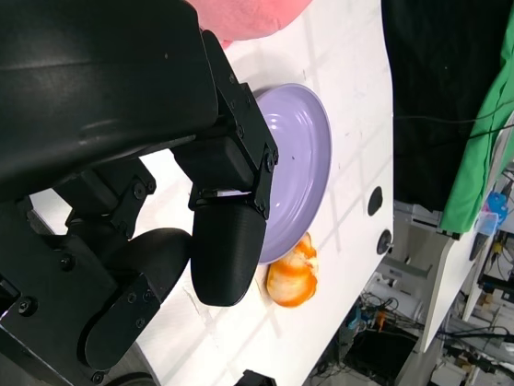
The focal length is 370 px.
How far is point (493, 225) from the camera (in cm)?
128.7
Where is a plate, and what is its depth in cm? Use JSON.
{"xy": [298, 156], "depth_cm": 45.1}
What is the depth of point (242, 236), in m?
0.121
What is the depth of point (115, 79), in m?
0.068
